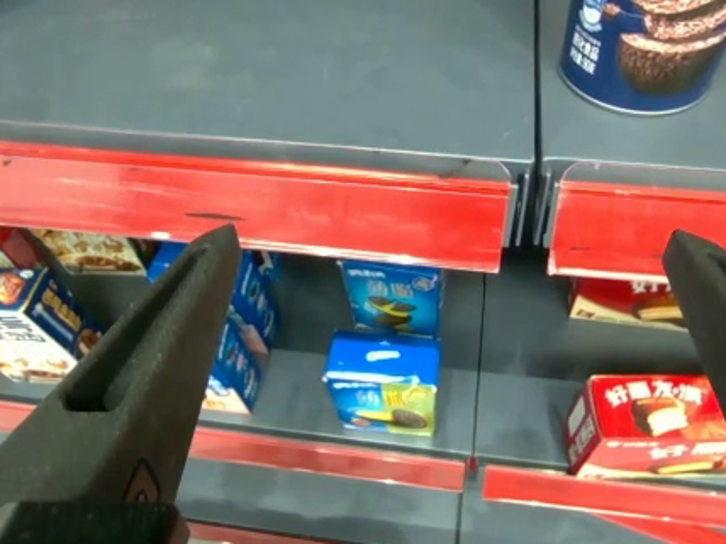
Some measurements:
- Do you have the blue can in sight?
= yes
